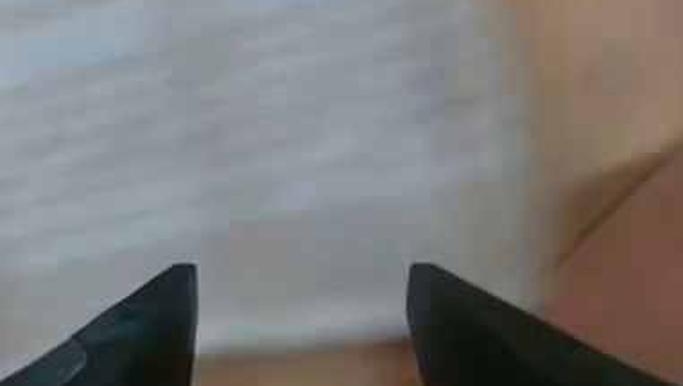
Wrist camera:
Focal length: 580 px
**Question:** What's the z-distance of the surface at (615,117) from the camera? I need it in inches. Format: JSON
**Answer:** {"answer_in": 6.2}

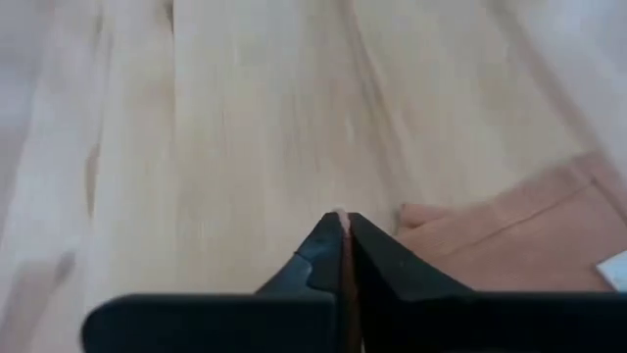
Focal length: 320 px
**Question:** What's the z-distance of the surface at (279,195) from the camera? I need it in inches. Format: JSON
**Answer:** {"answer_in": 6.4}

